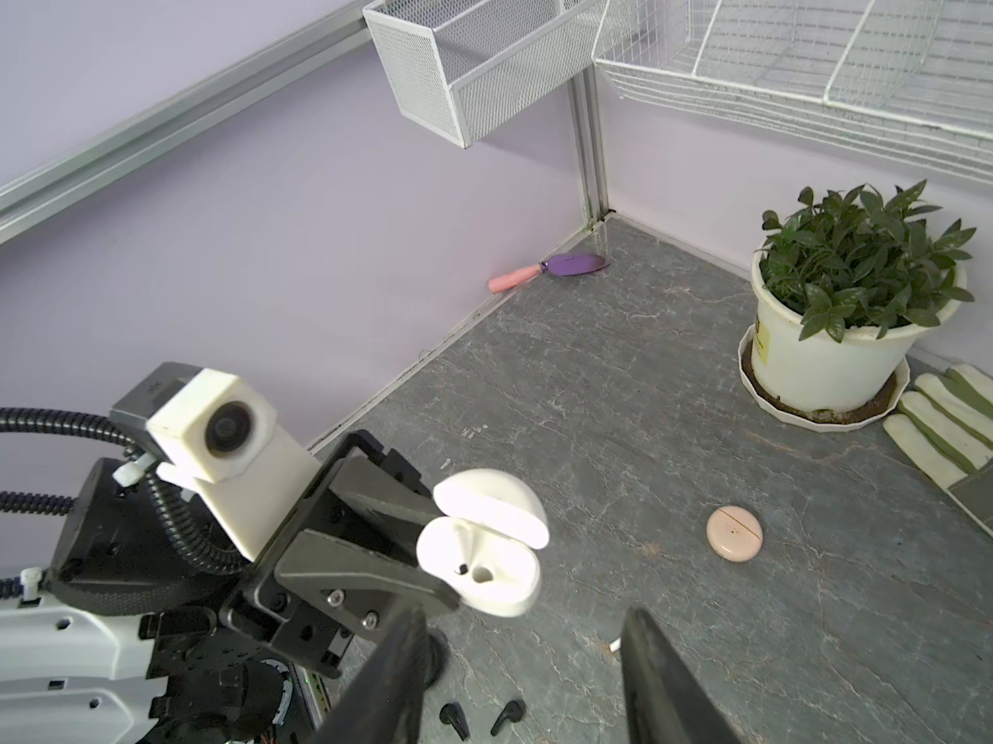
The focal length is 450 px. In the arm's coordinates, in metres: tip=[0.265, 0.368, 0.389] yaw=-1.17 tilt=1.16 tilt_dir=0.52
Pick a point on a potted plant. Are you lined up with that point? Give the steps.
Potted plant: at (816, 292)
Where the gripper would land if lowered straight down: (631, 733)
Gap right in the picture ≈ 0.201 m
Gap up in the picture ≈ 0.258 m
Picture right, in the arm's axes = (cos(yaw), sin(yaw)) = (cos(-1.17), sin(-1.17)) = (0.390, -0.921)
Picture up, in the arm's axes = (-sin(yaw), cos(yaw)) = (0.921, 0.390)
Move = gap right * picture right + gap up * picture up = 0.201 * (0.390, -0.921) + 0.258 * (0.921, 0.390) = (0.316, -0.085) m
New position = tip + move = (0.265, 0.368) + (0.316, -0.085) = (0.581, 0.283) m
Distance to move = sqrt(0.316^2 + (-0.085)^2) = 0.327 m
Lined up (within 0.02 m)? 0.327 >= 0.02, so no
